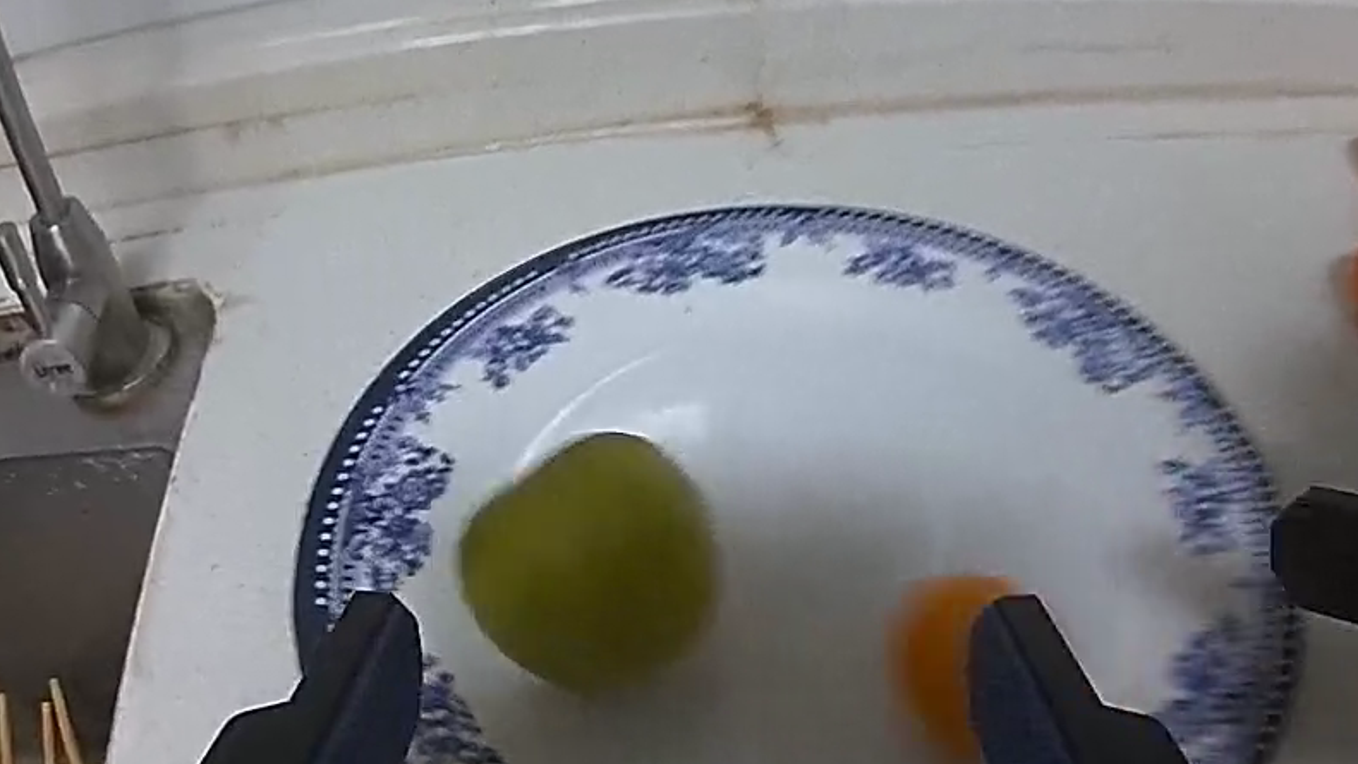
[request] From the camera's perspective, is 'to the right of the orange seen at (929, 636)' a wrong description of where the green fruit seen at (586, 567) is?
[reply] yes
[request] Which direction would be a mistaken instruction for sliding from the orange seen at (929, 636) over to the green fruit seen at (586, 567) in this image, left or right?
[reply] right
